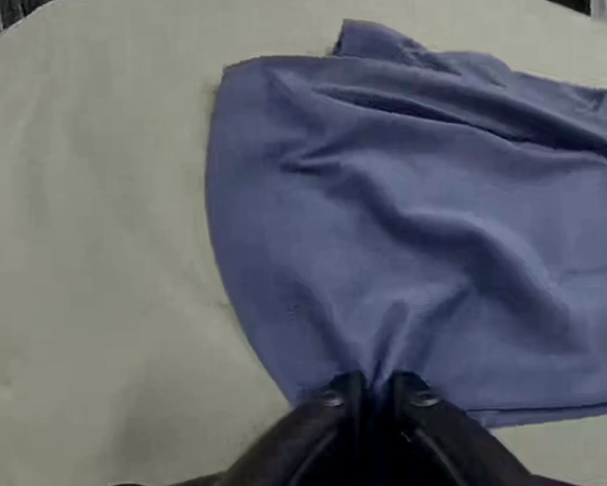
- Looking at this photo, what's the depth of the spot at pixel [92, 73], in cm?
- 23.0cm.
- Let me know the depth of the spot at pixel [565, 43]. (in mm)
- I'd estimate 310mm.
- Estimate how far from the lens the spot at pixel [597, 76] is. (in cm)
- I'd say 25.2cm.
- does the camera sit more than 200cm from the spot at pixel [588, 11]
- no
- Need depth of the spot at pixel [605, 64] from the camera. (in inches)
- Maybe 11.1in.
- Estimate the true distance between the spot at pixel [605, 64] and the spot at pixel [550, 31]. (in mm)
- About 101mm.
